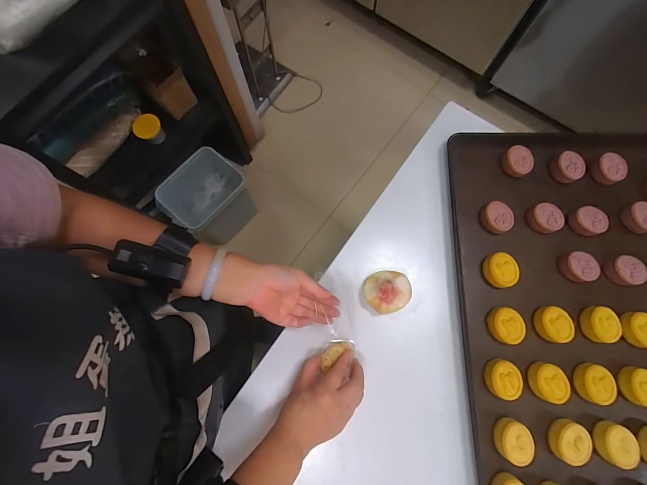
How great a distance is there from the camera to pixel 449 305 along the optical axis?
0.483 meters

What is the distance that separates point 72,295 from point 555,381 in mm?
569

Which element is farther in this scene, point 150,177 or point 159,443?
point 150,177

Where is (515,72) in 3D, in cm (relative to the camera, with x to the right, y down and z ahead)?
(102.0, -90.3, 163.2)

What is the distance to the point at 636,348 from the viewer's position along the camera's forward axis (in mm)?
462

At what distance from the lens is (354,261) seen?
1.629ft

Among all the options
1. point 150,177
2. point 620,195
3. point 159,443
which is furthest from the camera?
point 150,177

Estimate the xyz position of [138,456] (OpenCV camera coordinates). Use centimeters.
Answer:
(-15.4, 17.8, 25.7)

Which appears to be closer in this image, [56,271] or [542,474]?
[56,271]

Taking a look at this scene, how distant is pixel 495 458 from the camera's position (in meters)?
0.434

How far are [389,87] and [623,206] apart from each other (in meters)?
1.334

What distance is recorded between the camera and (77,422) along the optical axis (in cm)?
19.5

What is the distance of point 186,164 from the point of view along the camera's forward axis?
1034 millimetres

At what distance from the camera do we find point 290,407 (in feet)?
1.241

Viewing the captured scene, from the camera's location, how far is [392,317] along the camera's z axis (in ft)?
1.567

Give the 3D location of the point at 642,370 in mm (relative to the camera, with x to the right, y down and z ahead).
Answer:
(457, 183, 440)

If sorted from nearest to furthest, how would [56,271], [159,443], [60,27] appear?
[56,271] → [159,443] → [60,27]

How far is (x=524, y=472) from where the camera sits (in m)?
0.422

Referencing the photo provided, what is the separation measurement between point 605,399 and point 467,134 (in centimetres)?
44.2

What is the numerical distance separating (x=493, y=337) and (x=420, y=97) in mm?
1339

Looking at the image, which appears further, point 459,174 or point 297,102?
point 297,102

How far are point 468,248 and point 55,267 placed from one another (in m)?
0.516

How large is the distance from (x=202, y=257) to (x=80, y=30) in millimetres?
656
